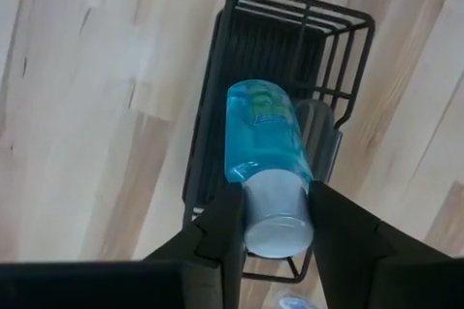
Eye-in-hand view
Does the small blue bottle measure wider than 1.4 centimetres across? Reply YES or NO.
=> YES
